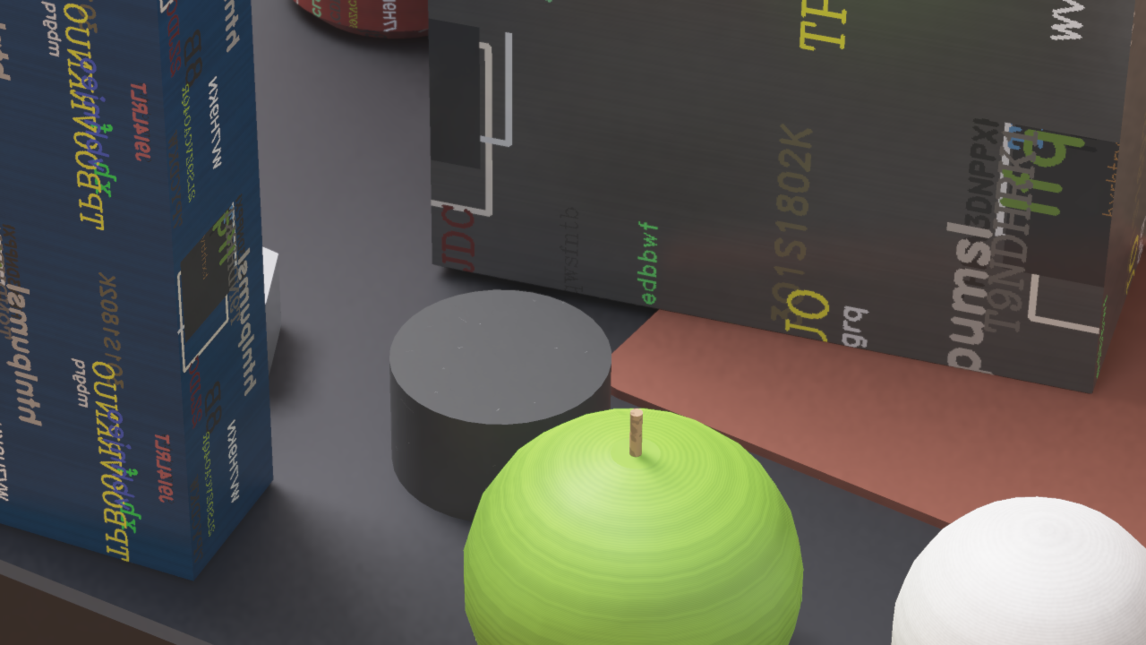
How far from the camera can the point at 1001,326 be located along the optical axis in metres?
0.892

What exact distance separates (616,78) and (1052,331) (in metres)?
0.113

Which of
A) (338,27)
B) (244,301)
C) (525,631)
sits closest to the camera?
(525,631)

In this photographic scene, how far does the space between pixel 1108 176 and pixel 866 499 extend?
88 mm

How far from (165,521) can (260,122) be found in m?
0.174

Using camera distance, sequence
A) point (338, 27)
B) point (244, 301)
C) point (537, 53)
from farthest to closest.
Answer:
1. point (338, 27)
2. point (537, 53)
3. point (244, 301)

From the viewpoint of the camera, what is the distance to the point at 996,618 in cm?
76.4

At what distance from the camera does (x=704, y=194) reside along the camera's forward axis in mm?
896

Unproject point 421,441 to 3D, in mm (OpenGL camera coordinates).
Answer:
(-33, -26, -857)

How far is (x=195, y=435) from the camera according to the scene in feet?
2.710

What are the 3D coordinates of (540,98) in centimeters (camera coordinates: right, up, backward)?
(-0.7, 5.0, -89.5)

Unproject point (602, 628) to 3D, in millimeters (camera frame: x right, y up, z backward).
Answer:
(6, -59, -767)

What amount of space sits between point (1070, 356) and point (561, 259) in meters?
0.120

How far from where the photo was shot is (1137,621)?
0.768 meters

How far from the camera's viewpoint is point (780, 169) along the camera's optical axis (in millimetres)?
886

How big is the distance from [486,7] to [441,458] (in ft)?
0.341

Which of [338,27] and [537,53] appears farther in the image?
[338,27]

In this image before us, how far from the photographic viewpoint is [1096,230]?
2.852 feet

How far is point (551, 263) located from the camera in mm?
921

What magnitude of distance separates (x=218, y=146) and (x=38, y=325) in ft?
0.185

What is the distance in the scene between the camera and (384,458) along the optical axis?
2.886 ft

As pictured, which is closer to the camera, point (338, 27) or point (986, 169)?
point (986, 169)
